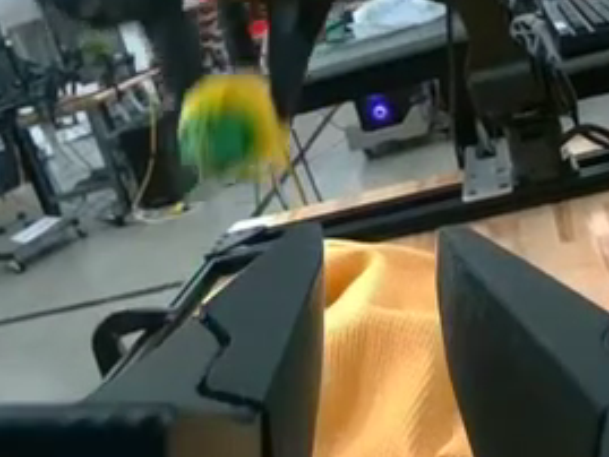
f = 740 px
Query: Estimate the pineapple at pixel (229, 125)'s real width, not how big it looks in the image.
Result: about 2.1 inches
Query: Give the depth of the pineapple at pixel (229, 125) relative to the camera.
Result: about 13.5 inches
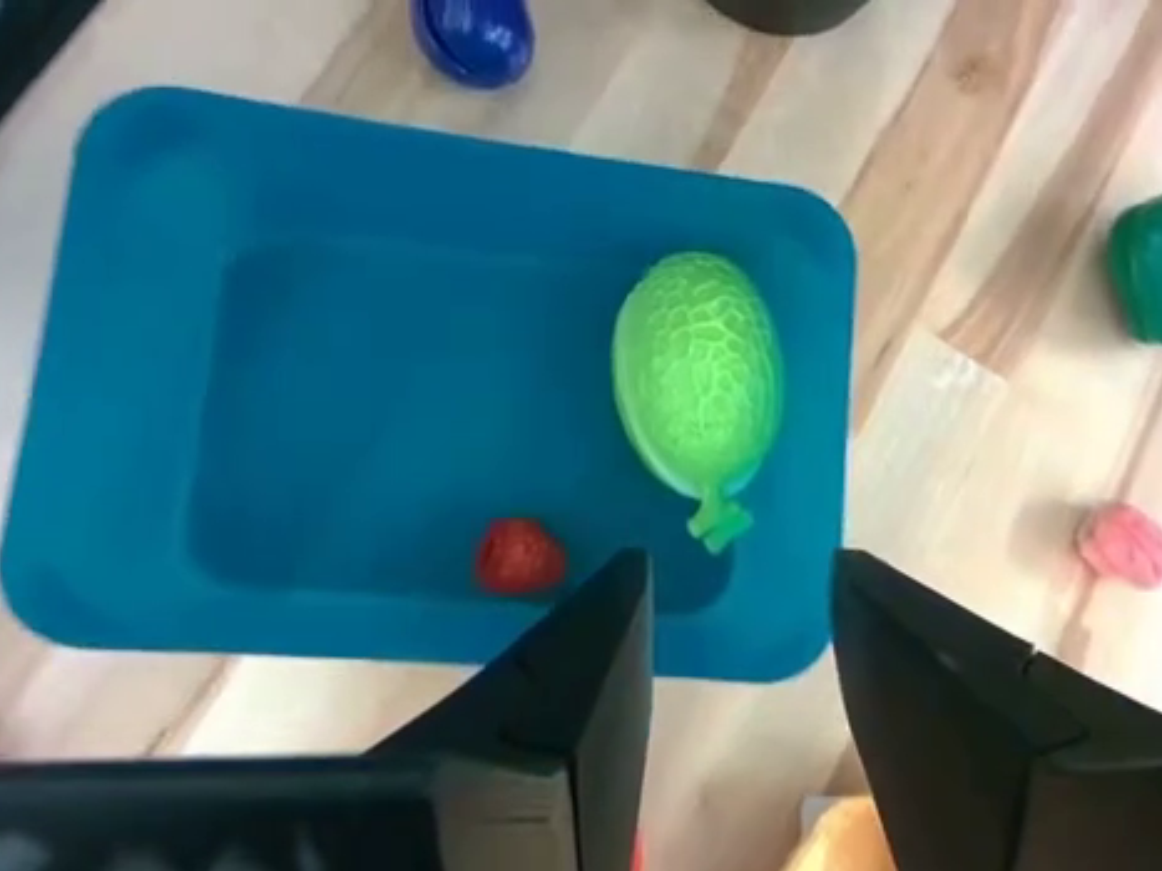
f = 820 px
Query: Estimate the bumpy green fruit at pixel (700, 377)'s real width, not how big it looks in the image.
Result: about 1.8 inches
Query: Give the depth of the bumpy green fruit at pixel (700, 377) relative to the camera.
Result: about 8.6 inches
